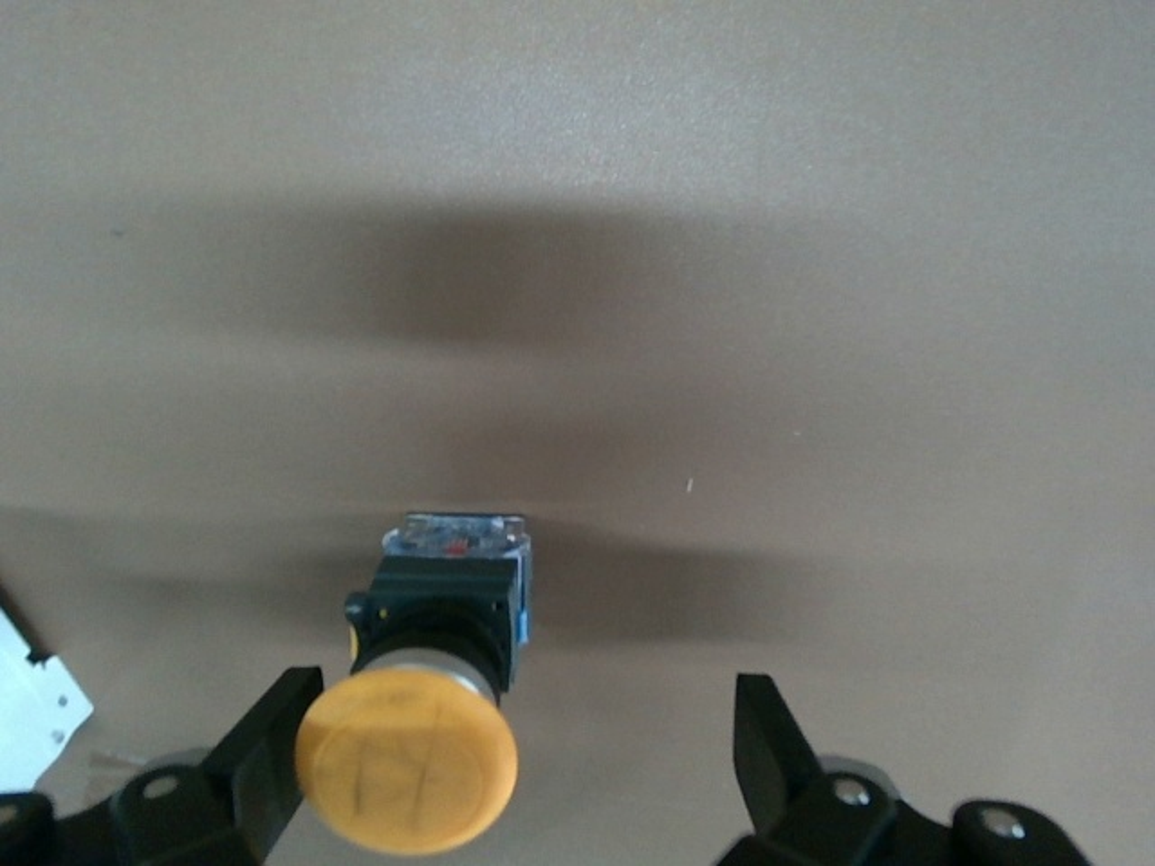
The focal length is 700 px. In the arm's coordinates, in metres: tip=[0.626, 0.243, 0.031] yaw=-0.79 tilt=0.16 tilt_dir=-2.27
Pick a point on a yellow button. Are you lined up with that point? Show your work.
Yellow button: pixel (410, 765)
Where the gripper would land: (540, 611)
Gap right in the picture ≈ -0.019 m
Gap up in the picture ≈ 0.018 m (measured parallel to the ground, though from here the point appears below the landing spot)
Picture right, in the arm's axes = (cos(yaw), sin(yaw)) = (cos(-0.79), sin(-0.79)) = (0.704, -0.710)
Picture up, in the arm's axes = (-sin(yaw), cos(yaw)) = (0.710, 0.704)
Move = gap right · picture right + gap up · picture up = -0.019 · (0.704, -0.710) + 0.018 · (0.710, 0.704) = (-0.001, 0.026) m
Target = tip + move = (0.626, 0.243) + (-0.001, 0.026) = (0.625, 0.269) m
Length of the move = √((-0.001)² + 0.026²) = 0.026 m
Lined up (within 0.02 m)? 0.026 ≥ 0.02, so no
